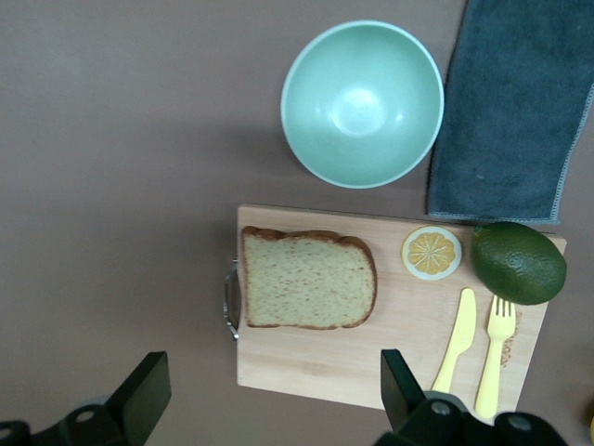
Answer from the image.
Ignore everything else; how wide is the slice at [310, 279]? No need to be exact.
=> 6 inches
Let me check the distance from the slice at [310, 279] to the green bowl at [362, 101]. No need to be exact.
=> 7 inches
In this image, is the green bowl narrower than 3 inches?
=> no
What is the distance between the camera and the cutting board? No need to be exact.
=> 17 inches
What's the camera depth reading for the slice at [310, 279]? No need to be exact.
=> 15 inches
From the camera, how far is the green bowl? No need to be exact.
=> 13 inches
